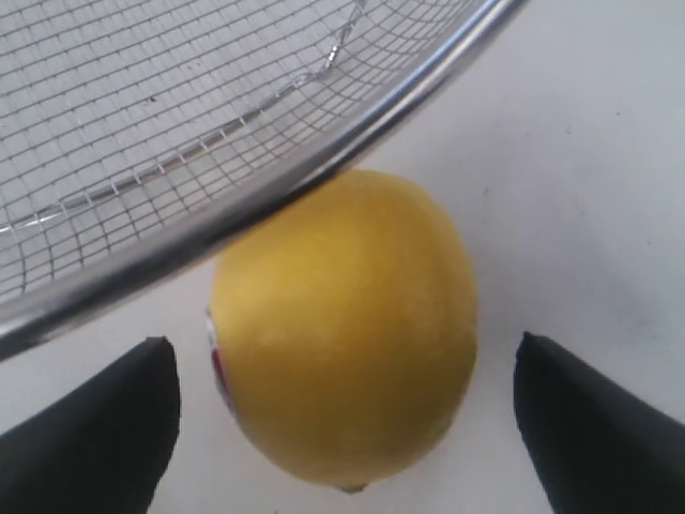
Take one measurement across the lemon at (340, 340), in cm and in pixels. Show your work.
Actual span ≈ 5.6 cm
Opposite edges: (232, 407), (468, 262)
Apparent span = √((468 - 232)² + (407 - 262)²) = 277 px
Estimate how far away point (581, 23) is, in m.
0.192
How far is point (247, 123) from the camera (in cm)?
15.4
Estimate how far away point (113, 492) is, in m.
0.090
